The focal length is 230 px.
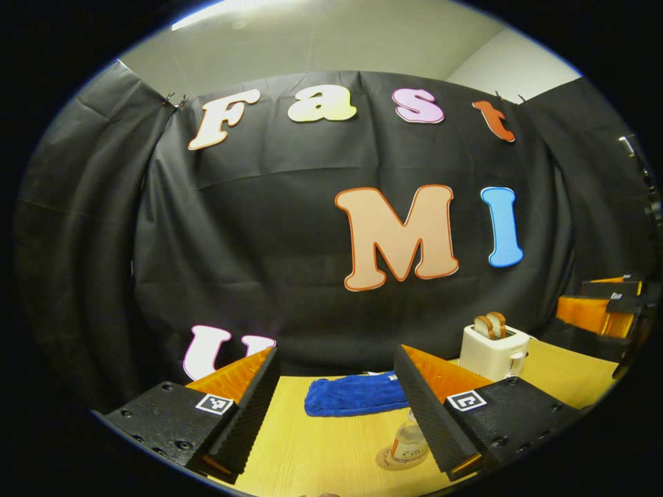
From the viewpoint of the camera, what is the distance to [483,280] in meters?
0.546

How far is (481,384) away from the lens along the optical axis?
66 mm

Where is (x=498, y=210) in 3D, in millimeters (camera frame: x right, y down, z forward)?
(534, -140, 549)

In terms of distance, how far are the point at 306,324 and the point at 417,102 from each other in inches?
37.16

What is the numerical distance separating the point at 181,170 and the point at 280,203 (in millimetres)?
422

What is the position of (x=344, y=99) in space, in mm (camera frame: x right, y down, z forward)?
(40, -588, 603)

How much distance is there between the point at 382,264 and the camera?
0.550m

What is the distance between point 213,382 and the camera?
0.080 metres

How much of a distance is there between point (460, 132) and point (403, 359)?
2.765ft

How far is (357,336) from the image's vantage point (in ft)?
1.883

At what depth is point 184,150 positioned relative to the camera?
0.605m

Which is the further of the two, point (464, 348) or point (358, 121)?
point (358, 121)

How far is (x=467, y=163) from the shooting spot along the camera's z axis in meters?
0.575

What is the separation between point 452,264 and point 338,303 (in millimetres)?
340

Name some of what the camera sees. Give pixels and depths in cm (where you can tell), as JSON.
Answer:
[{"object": "wooden table", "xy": [316, 449]}, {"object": "round coaster", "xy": [394, 461]}, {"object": "blue towel", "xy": [354, 395], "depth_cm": 40.6}, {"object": "white toaster", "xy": [493, 351], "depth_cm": 33.7}]

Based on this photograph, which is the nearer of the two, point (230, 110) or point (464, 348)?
point (464, 348)

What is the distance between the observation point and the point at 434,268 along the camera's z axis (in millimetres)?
544
